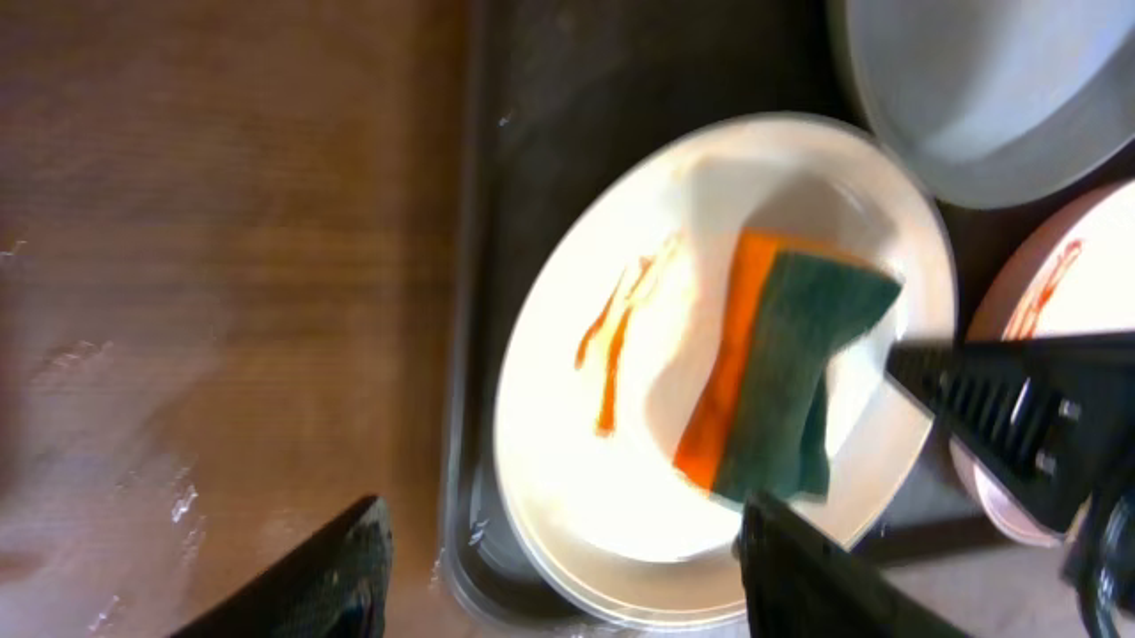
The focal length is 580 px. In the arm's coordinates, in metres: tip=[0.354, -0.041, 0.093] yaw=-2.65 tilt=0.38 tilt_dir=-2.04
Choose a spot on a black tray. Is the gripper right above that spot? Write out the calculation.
Black tray: at (600, 77)
Going straight down, the gripper lands at: (469, 353)
Error right in the picture ≈ 0.043 m
Error up in the picture ≈ 0.087 m
Picture right, in the arm's axes = (cos(yaw), sin(yaw)) = (cos(-2.65), sin(-2.65)) = (-0.882, -0.472)
Picture up, in the arm's axes = (-sin(yaw), cos(yaw)) = (0.472, -0.882)
Move = error right × picture right + error up × picture up = 0.043 × (-0.882, -0.472) + 0.087 × (0.472, -0.882) = (0.003, -0.097) m
Target = tip + move = (0.354, -0.041) + (0.003, -0.097) = (0.357, -0.138) m
Length of the move = √(0.003² + (-0.097)²) = 0.097 m
Lined up (within 0.02 m)? 0.097 ≥ 0.02, so no
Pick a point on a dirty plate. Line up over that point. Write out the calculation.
Dirty plate: at (625, 534)
Going straight down, the gripper lands at: (469, 353)
Error right in the picture ≈ 0.059 m
Error up in the picture ≈ -0.079 m
Picture right, in the arm's axes = (cos(yaw), sin(yaw)) = (cos(-2.65), sin(-2.65)) = (-0.882, -0.472)
Picture up, in the arm's axes = (-sin(yaw), cos(yaw)) = (0.472, -0.882)
Move = error right × picture right + error up × picture up = 0.059 × (-0.882, -0.472) + (-0.079) × (0.472, -0.882) = (-0.089, 0.042) m
Target = tip + move = (0.354, -0.041) + (-0.089, 0.042) = (0.265, 0.001) m
Length of the move = √((-0.089)² + 0.042²) = 0.098 m
Lined up to begin with (within 0.02 m)? 0.098 ≥ 0.02, so no
